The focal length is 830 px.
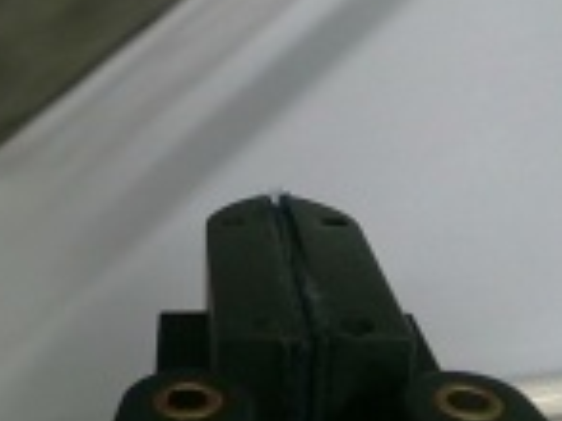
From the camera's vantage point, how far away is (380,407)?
0.078m

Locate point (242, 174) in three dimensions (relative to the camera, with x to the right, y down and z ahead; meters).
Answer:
(-0.007, -0.007, 0.151)

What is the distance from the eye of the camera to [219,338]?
0.077 m

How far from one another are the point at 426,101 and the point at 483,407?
9.2 centimetres

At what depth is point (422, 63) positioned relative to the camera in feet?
0.525

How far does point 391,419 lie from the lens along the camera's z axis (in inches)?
2.92

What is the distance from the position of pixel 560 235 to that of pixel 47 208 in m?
0.090

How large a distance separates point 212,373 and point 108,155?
84mm

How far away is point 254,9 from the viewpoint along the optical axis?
0.164m

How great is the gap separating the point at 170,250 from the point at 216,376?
0.236ft

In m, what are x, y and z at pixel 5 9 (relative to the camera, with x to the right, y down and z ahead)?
(-0.042, -0.031, 0.124)

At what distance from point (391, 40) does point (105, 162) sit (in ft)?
0.195

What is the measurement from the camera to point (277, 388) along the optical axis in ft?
0.256

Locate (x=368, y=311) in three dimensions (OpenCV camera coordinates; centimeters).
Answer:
(0.8, 1.0, 8.1)

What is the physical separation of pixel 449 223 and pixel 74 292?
0.217 ft

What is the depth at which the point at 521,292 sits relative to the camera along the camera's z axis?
0.144 meters

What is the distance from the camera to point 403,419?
7.2cm

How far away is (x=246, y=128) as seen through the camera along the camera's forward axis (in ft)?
0.505
